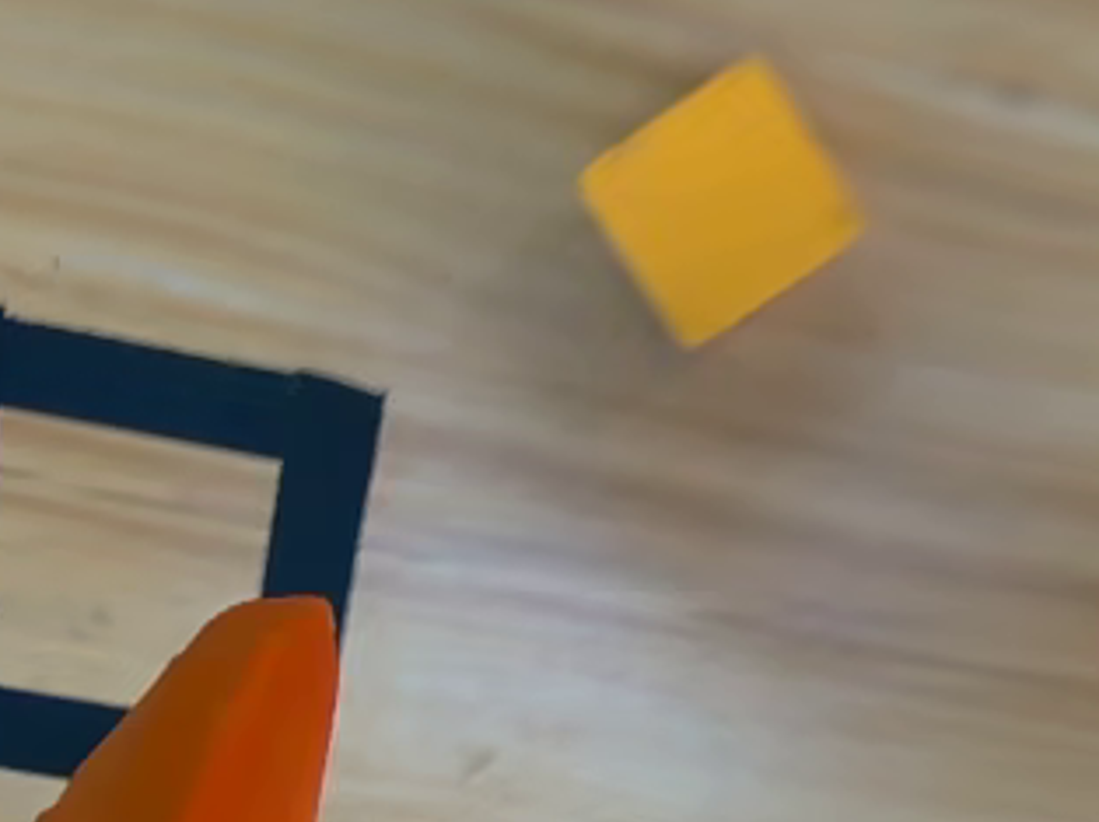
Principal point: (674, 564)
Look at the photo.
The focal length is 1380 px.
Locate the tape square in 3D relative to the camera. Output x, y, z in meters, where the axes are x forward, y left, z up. 0.303, 0.123, -0.004
